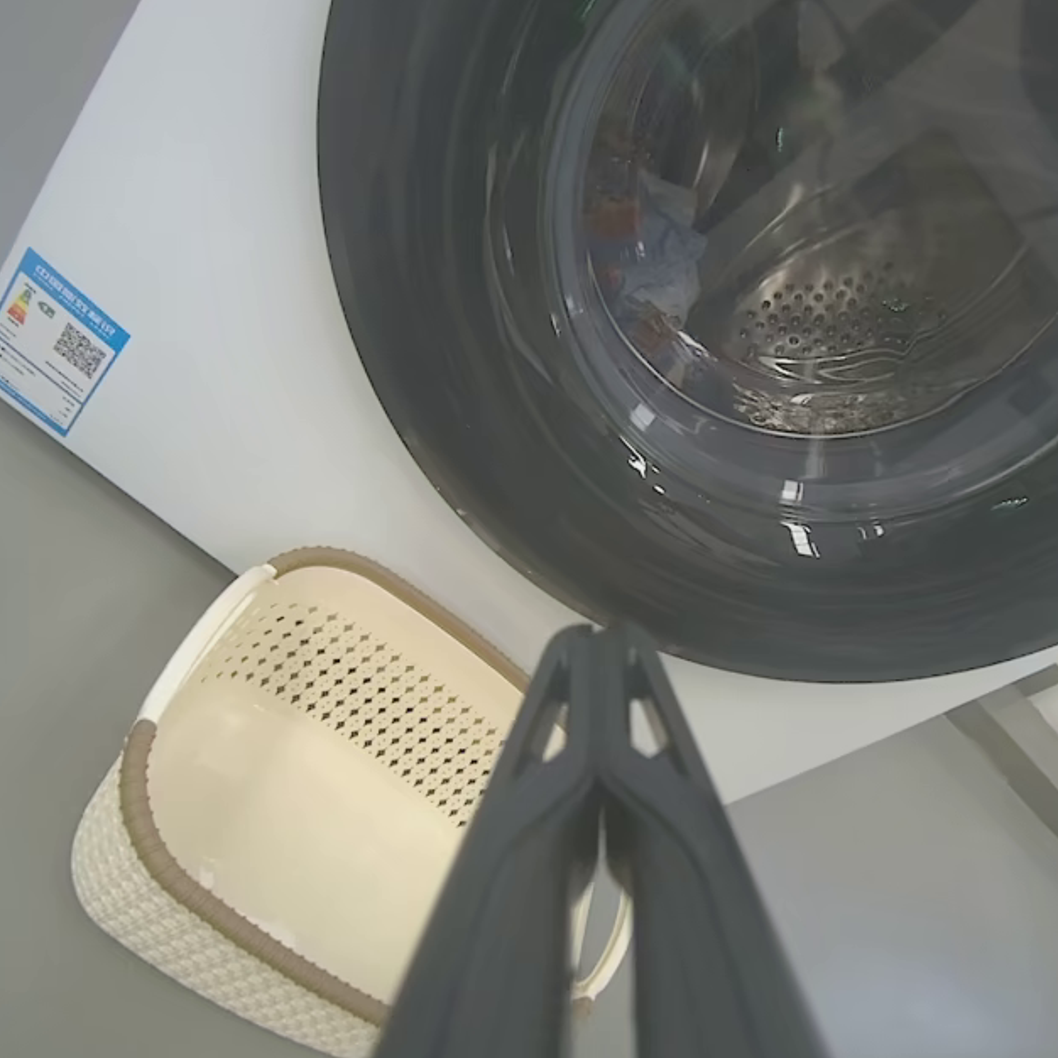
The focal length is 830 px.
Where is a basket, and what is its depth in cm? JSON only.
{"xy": [289, 793], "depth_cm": 50.6}
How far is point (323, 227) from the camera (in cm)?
41.5
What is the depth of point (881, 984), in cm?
91.0
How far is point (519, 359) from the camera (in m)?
0.425
